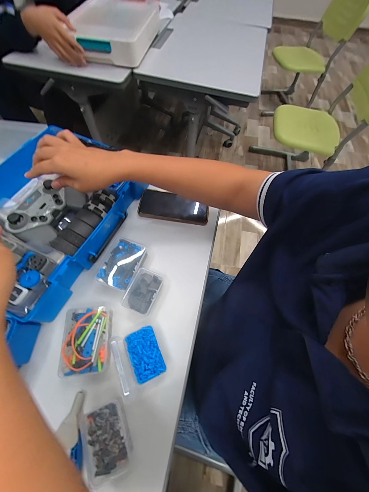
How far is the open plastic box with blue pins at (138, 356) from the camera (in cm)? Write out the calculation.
Edges: (113, 337), (131, 393)
Actual size ≈ 9.4 cm
Size in the image = √((131 - 113)² + (393 - 337)²) = 59 px
Focal length ≈ 190 px
Distance from the camera = focal length × actual size / size in the image = 190 × 9.4 / 59 = 30.3 cm
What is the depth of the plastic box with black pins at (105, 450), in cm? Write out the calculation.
Edges: (97, 408), (114, 478)
Actual size ≈ 9.8 cm
Size in the image = √((114 - 97)² + (478 - 408)²) = 72 px
Distance from the camera = focal length × actual size / size in the image = 190 × 9.8 / 72 = 25.9 cm
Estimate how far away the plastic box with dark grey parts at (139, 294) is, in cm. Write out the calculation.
Edges: (152, 271), (132, 310)
Actual size ≈ 8.0 cm
Size in the image = √((152 - 132)² + (310 - 271)²) = 44 px
Distance from the camera = focal length × actual size / size in the image = 190 × 8.0 / 44 = 34.5 cm
